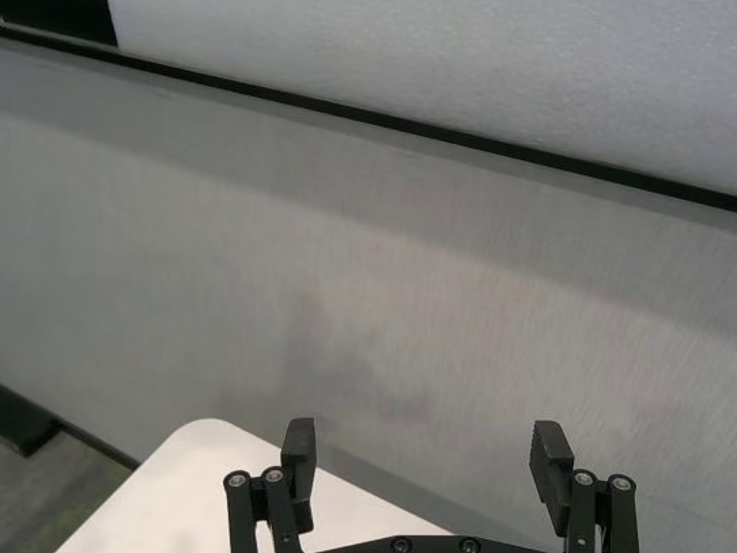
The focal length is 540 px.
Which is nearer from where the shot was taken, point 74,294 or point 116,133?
point 116,133

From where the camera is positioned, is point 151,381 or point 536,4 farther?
point 151,381

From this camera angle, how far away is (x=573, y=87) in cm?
37.7

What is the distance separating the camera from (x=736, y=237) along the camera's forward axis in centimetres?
38.3

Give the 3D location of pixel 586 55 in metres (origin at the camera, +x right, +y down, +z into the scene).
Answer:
(0.149, -0.151, 0.362)

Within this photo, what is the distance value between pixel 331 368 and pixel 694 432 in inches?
16.70

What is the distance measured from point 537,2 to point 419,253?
0.252m

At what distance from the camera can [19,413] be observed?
141.8cm

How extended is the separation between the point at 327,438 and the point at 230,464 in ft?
0.667

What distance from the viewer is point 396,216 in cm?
53.5

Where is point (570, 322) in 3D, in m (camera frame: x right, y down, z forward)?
(0.189, 0.043, 0.492)

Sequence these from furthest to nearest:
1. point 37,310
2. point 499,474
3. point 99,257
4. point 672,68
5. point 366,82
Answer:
point 37,310 > point 99,257 > point 499,474 > point 366,82 > point 672,68

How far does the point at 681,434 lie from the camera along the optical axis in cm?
48.7

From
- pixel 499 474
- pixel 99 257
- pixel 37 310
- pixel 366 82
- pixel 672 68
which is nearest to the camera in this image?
pixel 672 68

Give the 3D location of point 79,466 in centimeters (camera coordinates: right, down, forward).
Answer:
(-71.0, 46.9, 132.3)

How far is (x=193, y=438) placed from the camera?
2.163 feet

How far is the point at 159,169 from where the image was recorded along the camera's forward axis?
2.244ft

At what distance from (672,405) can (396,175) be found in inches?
13.14

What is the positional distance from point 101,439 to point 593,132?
1376 millimetres

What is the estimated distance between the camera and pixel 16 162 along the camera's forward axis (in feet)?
2.775

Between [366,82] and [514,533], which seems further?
[514,533]

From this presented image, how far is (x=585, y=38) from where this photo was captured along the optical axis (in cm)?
35.7

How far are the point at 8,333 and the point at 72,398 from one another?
212 millimetres
